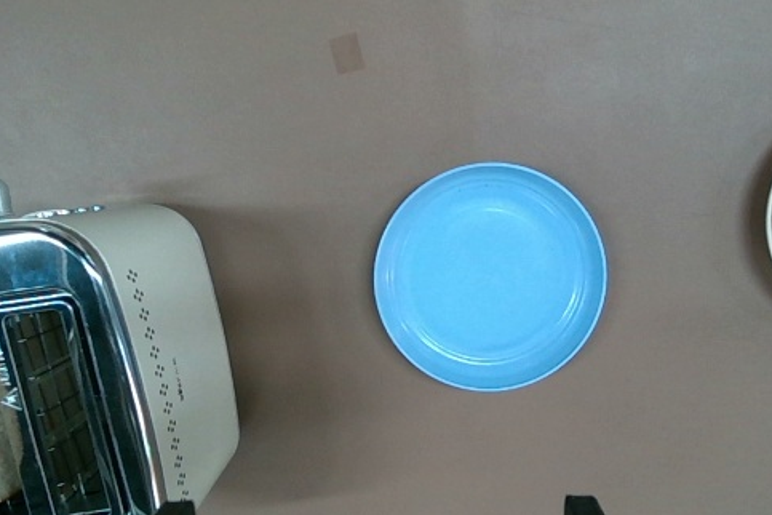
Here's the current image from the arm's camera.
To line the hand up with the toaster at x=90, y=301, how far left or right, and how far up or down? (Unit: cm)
19.1 to the left, 2.8 up
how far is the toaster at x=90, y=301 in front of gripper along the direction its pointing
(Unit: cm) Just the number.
20.9
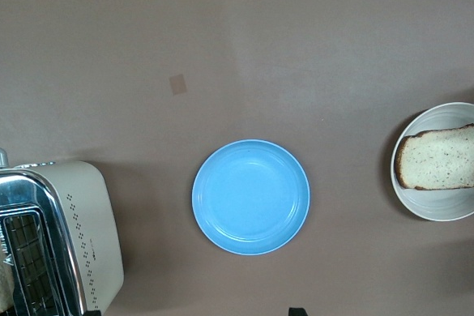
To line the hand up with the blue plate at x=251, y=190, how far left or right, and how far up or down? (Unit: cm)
6.9 to the right, 3.8 up
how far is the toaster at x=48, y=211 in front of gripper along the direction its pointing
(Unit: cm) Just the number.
21.0
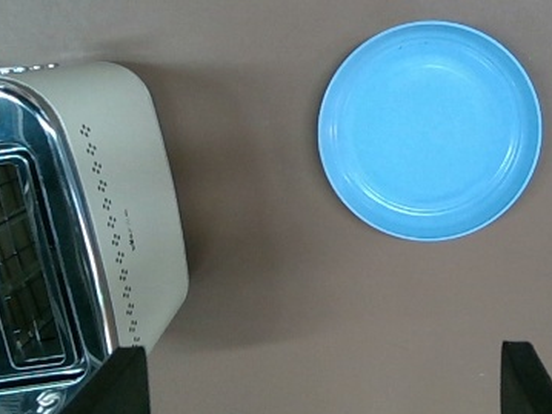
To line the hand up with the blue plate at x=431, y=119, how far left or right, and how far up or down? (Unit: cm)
6.9 to the right, 3.8 up
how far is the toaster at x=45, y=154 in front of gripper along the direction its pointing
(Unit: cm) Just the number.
20.9
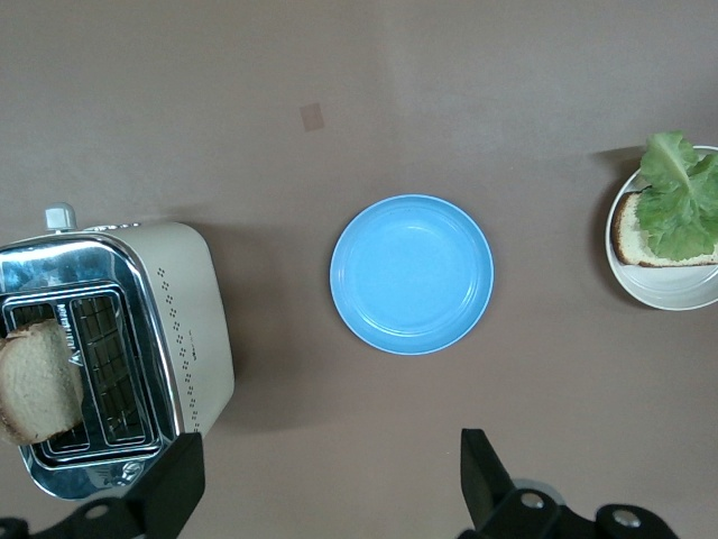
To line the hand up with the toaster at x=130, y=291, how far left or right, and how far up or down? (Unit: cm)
18.9 to the left, 2.9 up
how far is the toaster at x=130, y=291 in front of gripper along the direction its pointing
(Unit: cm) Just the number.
20.9
